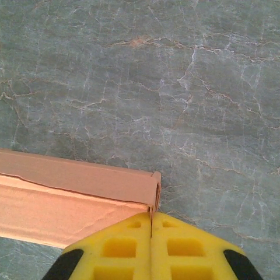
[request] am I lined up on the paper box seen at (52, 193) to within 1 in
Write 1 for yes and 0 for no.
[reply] 0
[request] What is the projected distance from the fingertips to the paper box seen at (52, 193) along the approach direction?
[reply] roughly 1.6 cm
